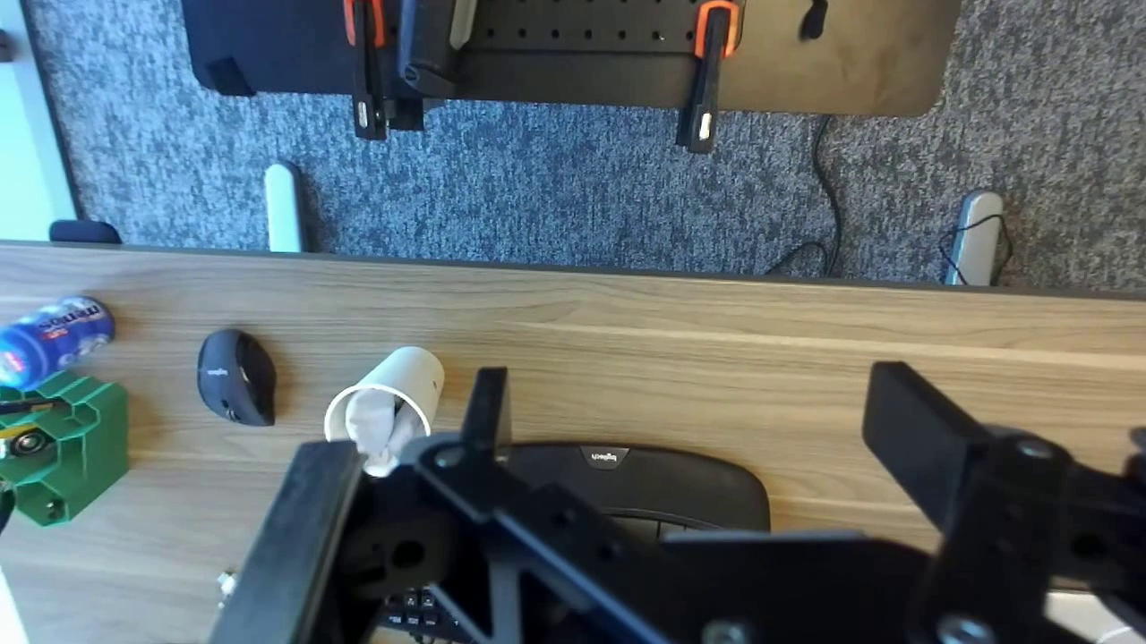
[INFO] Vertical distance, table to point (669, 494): 0.03 m
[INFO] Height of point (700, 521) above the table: 0.04 m
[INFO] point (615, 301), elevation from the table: 0.00 m
